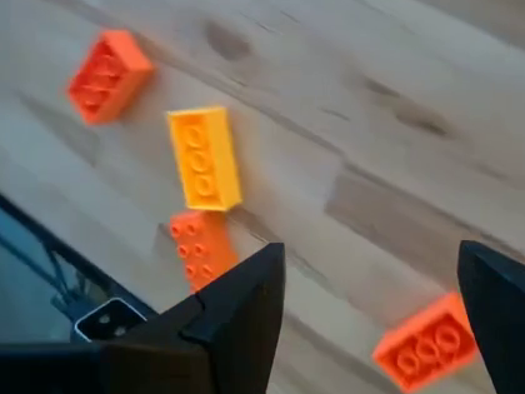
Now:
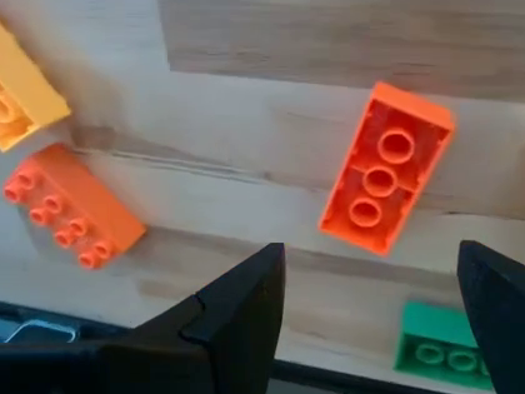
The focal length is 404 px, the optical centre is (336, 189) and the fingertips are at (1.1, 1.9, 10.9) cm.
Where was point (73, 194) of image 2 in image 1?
[214, 250]
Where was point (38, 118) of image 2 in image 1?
[225, 202]
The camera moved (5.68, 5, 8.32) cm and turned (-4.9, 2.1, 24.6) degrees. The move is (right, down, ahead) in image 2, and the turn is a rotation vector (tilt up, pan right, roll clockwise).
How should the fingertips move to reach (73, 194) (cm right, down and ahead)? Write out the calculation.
Same point in image 1: (214, 250)
Lens distortion: small
Without the rotation = (214, 250) rotated by (4.9, -2.1, -24.6) degrees = (229, 265)
Parallax in x = 229 - 73 = 156 px
Pixels from centre = 229 - 336 = -107 px
Depth = (focal length * move right - pixels from centre * move ahead) / parallax = (404 * 5.68 - (-107) * 8.32) / 156 = (2294.72 - (-890.24)) / 156 = 3184.96 / 156 = 20.4 cm
Right of the camera ≈ -13.5 cm
Down from the camera ≈ 0.3 cm
Offset = (right, down, depth) - fingertips = (-13.5, 0.3, 20.4) - (1.1, 1.9, 10.9) = (-14.6, -1.6, 9.5) cm
Between the fingers? no
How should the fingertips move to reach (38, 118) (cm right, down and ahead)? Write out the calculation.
Same point in image 1: (225, 202)
Lens distortion: small
Without the rotation = (225, 202) rotated by (4.9, -2.1, -24.6) degrees = (218, 217)
Parallax in x = 218 - 38 = 180 px
Pixels from centre = 218 - 336 = -118 px
Depth = (focal length * move right - pixels from centre * move ahead) / parallax = (404 * 5.68 - (-118) * 8.32) / 180 = (2294.72 - (-981.76)) / 180 = 3276.48 / 180 = 18.2 cm
Right of the camera ≈ -13.6 cm
Down from the camera ≈ -3.2 cm
Offset = (right, down, depth) - fingertips = (-13.6, -3.2, 18.2) - (1.1, 1.9, 10.9) = (-14.7, -5.1, 7.3) cm
Between the fingers? no
